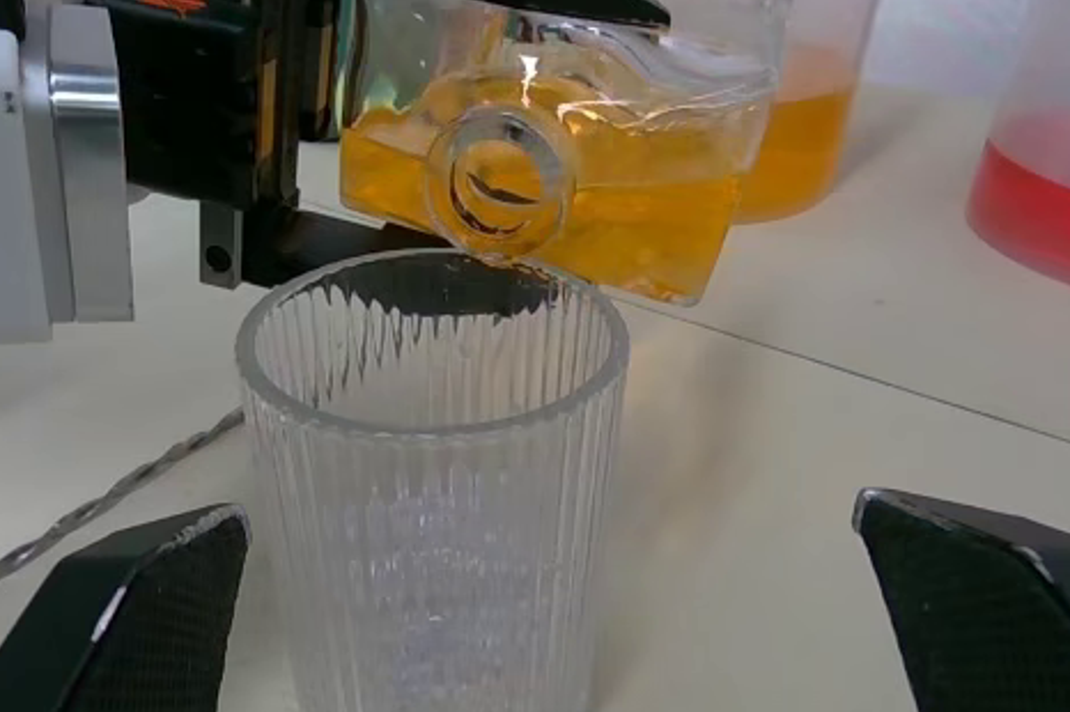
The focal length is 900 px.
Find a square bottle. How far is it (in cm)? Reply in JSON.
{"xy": [582, 134], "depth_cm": 17.7}
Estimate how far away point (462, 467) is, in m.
0.142
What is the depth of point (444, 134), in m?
0.178
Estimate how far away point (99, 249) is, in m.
0.137
